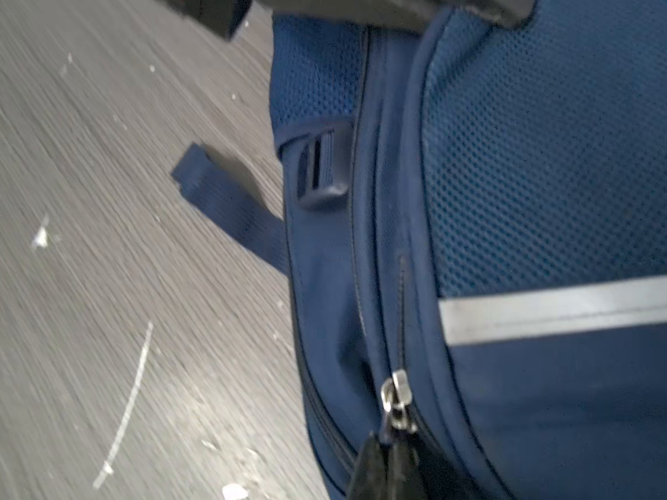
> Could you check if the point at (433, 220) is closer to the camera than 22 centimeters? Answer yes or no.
Yes
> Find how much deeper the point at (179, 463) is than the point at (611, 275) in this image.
About 13.6 centimeters.
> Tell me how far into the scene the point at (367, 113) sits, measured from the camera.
Its depth is about 10.6 centimeters.
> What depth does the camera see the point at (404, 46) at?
About 10.9 centimeters from the camera.
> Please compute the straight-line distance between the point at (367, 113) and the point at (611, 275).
About 7.1 centimeters apart.
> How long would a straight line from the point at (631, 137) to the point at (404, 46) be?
Roughly 6.6 centimeters.
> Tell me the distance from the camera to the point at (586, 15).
10.4 centimeters or so.
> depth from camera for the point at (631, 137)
9.0 centimeters, roughly.
